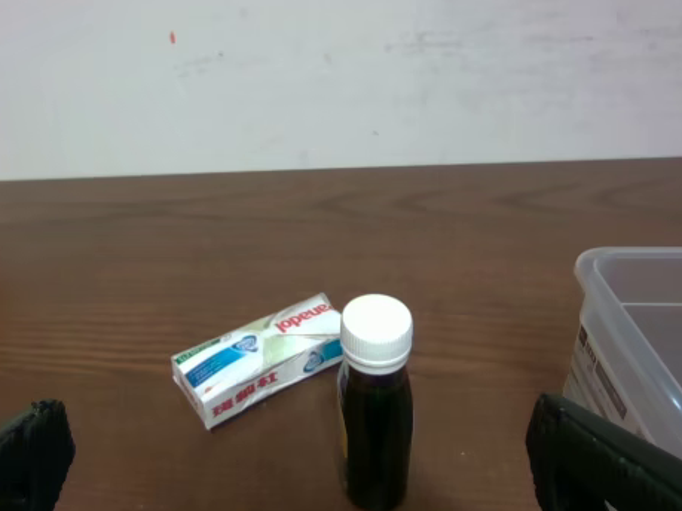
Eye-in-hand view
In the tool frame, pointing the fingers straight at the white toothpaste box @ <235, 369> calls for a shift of 1 inch to the left and 5 inches down.
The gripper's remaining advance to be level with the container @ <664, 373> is 3 inches.
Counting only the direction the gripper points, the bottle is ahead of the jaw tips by 3 inches.
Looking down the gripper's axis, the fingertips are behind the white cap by 4 inches.
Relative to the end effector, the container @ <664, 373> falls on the right.
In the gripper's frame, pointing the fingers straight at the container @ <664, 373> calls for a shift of 6 inches right and 2 inches down.
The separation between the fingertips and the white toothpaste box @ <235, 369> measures 8 inches.
